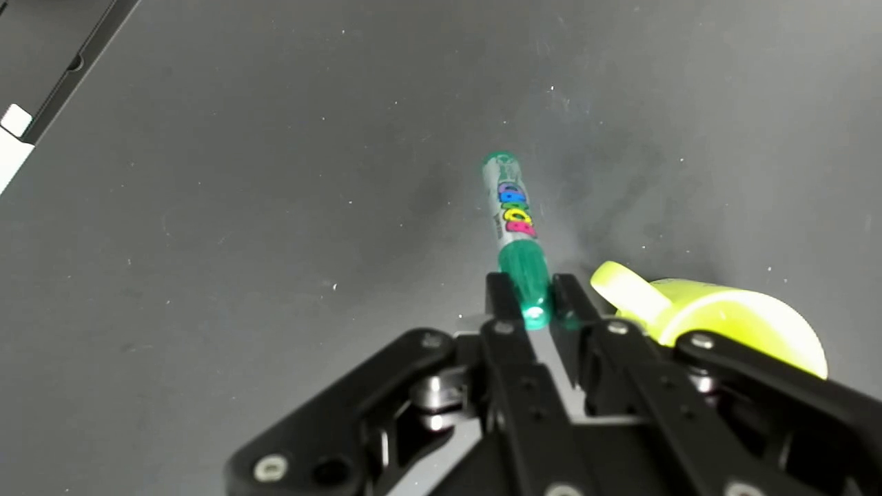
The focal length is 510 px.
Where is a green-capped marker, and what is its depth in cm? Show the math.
Location: (521, 257)
Edge pixels: (498, 245), (536, 235)
Span in the image = sqrt((536 - 498)**2 + (245 - 235)**2) = 39 px
Real span ~ 1.4 cm
Distance from the camera = focal length * real span / span in the image = 510 * 1.4 / 39 = 18.3 cm
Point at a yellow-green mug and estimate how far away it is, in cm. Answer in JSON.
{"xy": [648, 298], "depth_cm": 28.2}
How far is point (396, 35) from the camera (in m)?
0.37
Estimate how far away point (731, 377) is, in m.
0.11
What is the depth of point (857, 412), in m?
0.10
